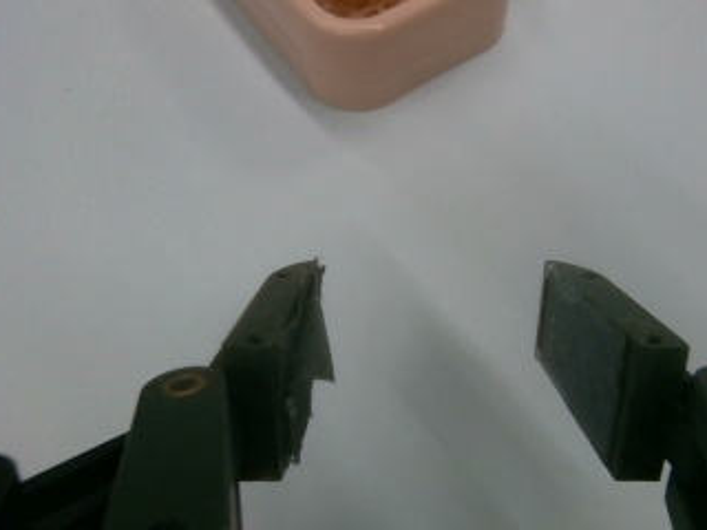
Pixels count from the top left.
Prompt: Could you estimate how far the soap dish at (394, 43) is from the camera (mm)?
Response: Roughly 148 millimetres from the viewpoint.

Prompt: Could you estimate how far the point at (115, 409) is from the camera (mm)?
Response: Roughly 136 millimetres from the viewpoint.

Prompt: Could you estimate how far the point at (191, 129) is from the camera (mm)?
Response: Roughly 171 millimetres from the viewpoint.

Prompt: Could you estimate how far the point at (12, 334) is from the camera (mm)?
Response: Roughly 146 millimetres from the viewpoint.

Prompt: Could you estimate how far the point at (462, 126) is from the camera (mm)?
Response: Roughly 166 millimetres from the viewpoint.

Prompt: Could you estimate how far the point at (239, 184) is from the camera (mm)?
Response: Roughly 162 millimetres from the viewpoint.

